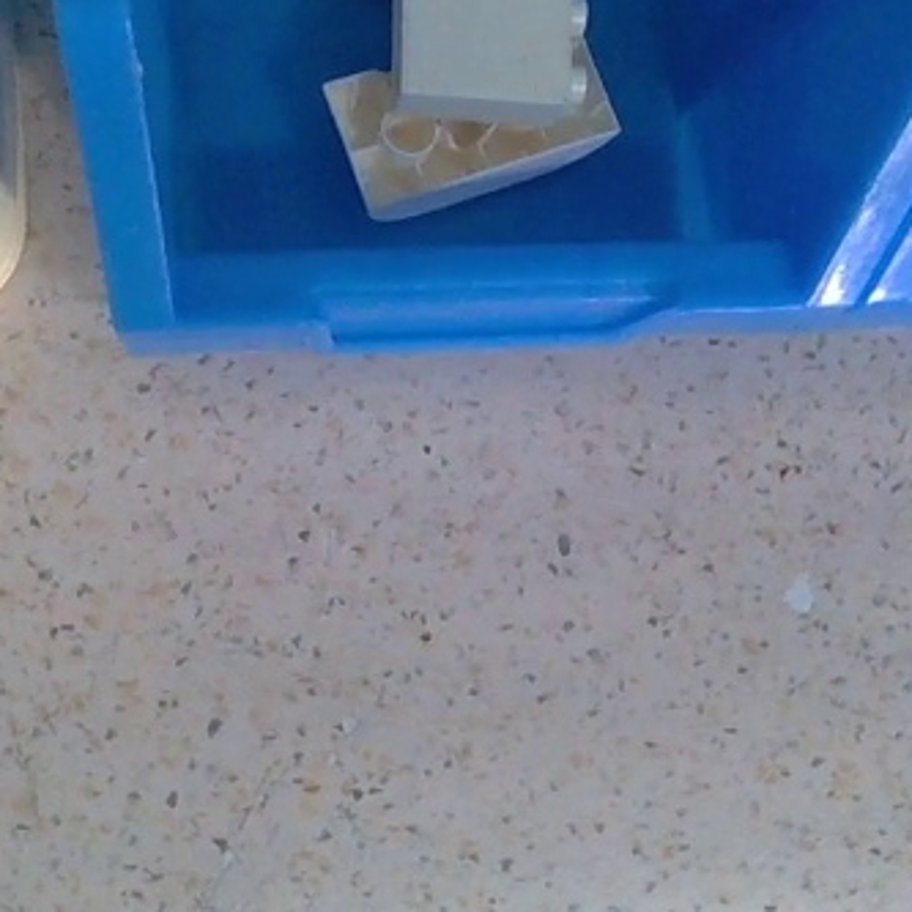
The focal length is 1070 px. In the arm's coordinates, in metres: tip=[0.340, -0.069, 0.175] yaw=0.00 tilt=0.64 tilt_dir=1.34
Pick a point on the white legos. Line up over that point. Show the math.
White legos: at (477, 42)
Going straight down, the gripper lands at: (295, 656)
Error right in the picture ~ 0.036 m
Error up in the picture ~ 0.134 m
Picture right, in the arm's axes = (cos(yaw), sin(yaw)) = (cos(0.00), sin(0.00)) = (1.000, 0.000)
Picture up, in the arm's axes = (-sin(yaw), cos(yaw)) = (0.000, 1.000)
Move = error right * picture right + error up * picture up = 0.036 * (1.000, 0.000) + 0.134 * (0.000, 1.000) = (0.036, 0.134) m
Target = tip + move = (0.340, -0.069) + (0.036, 0.134) = (0.376, 0.065) m
Distance to move = sqrt(0.036**2 + 0.134**2) = 0.139 m
Already lined up (within 0.02 m)? 0.139 >= 0.02, so no
